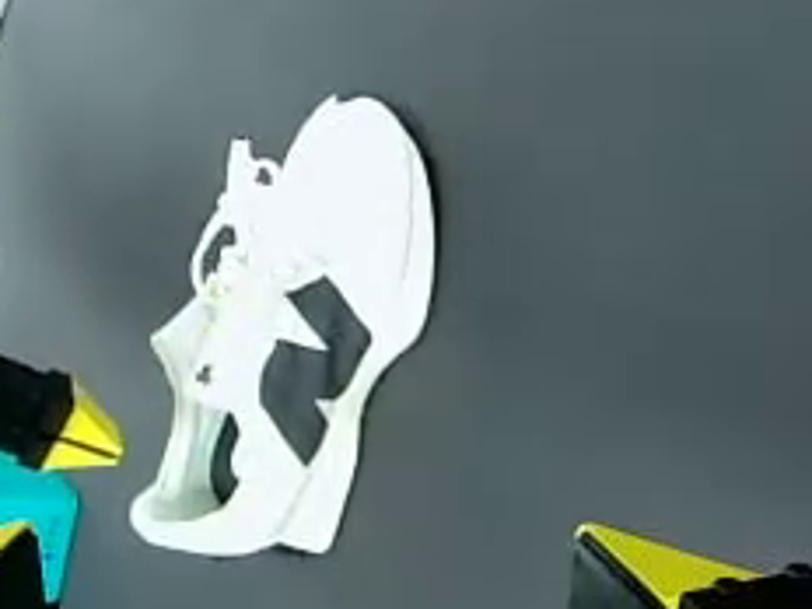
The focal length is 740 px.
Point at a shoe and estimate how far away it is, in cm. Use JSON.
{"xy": [288, 320], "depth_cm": 50.2}
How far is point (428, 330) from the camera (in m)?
0.428
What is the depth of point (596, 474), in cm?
34.2
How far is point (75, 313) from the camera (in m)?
0.717
